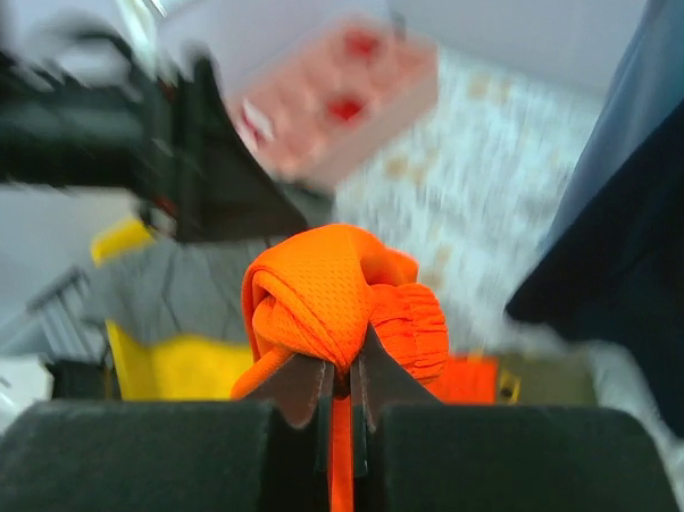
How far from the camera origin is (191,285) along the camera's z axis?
1.886 feet

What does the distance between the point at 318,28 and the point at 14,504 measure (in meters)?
0.875

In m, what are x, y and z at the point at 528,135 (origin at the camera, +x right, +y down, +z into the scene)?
(0.247, -0.159, 0.587)

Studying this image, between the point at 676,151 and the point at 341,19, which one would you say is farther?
the point at 341,19

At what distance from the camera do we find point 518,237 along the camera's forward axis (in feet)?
1.698

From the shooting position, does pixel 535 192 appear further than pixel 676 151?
Yes

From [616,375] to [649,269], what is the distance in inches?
5.98

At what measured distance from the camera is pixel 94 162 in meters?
0.213

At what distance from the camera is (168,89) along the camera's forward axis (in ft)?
0.678

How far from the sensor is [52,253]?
69.8cm

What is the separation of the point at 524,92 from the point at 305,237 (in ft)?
2.002

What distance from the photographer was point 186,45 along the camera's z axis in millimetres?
662

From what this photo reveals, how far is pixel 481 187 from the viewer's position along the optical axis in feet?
1.860

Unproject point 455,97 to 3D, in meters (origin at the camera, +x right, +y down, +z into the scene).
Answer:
(0.167, -0.235, 0.660)

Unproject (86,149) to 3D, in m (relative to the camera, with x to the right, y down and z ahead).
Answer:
(-0.119, -0.050, 0.209)

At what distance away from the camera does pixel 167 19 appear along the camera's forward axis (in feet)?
2.056

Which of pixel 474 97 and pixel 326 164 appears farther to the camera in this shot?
pixel 474 97

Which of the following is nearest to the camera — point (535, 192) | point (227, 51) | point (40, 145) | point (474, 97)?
point (40, 145)

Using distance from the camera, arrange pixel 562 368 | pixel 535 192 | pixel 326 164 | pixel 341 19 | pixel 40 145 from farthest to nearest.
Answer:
pixel 341 19 → pixel 326 164 → pixel 535 192 → pixel 562 368 → pixel 40 145

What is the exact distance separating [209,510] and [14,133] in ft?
0.763

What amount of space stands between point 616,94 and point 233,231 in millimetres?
262

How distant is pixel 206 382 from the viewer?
0.531 metres

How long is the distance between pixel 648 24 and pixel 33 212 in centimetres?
73.8
